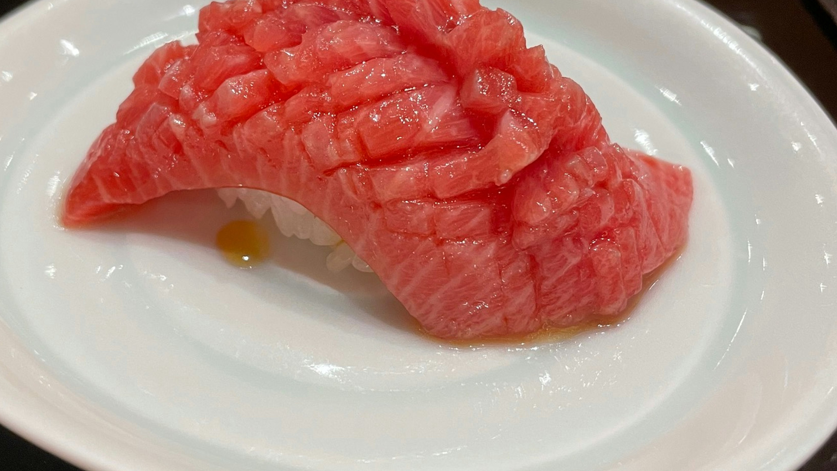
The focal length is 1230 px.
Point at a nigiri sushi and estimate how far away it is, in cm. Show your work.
Position in the image: (401, 148)
Edge pixels: (146, 65), (683, 237)
Size in the image = √((683 − 146)² + (237 − 65)²) = 564 px
Real size ≈ 7.2 cm
Distance = focal length × real size / size in the image = 1230 × 7.2 / 564 = 15.7 cm
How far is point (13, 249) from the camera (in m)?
0.17
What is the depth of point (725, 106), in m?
0.18
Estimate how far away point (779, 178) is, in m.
0.17
